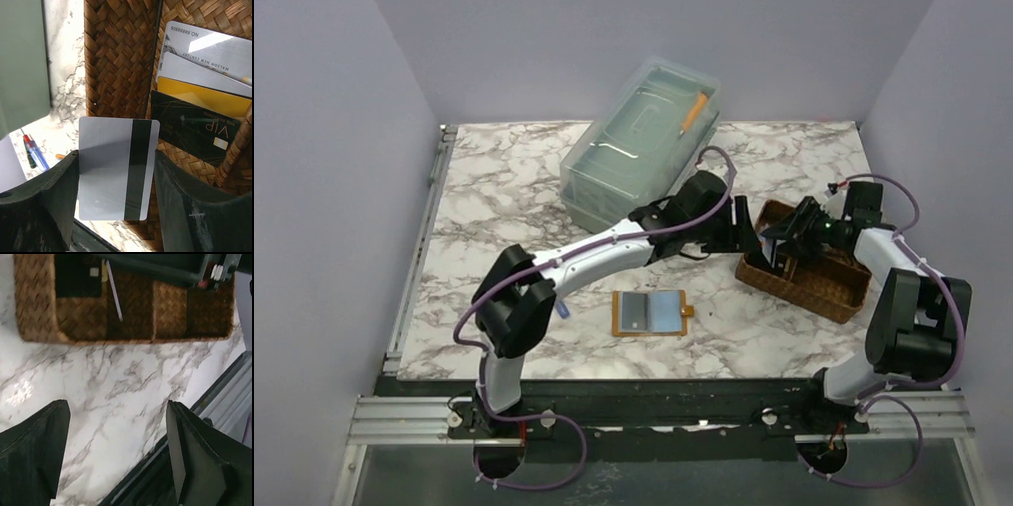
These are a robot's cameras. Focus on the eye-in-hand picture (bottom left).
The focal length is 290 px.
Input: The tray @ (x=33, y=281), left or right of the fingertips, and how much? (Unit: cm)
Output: 7.3 left
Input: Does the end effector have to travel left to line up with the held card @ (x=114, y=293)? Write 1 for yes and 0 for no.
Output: 1
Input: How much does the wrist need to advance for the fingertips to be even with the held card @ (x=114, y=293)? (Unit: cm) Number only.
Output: 19.6
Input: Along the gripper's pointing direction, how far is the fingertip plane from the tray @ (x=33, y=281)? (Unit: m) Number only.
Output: 0.127
